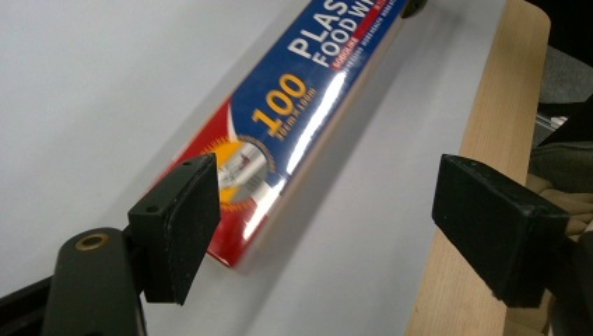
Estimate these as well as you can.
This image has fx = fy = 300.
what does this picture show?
A wrist camera view of a long printed box lying on a light tabletop between two dark gripper fingers.
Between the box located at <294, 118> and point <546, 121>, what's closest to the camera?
The box located at <294, 118> is closer to the camera.
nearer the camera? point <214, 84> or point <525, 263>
Going with point <525, 263>.
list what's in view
plastic food wrap box, white tabletop with wooden edge, black gripper fingers
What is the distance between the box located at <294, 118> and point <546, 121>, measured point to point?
Best guess: 56.9 inches.
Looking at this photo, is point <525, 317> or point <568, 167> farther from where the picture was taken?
I think point <568, 167>.
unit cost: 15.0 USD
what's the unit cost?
15.0 USD
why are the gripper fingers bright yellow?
They aren't yellow, the gripper fingers are black.
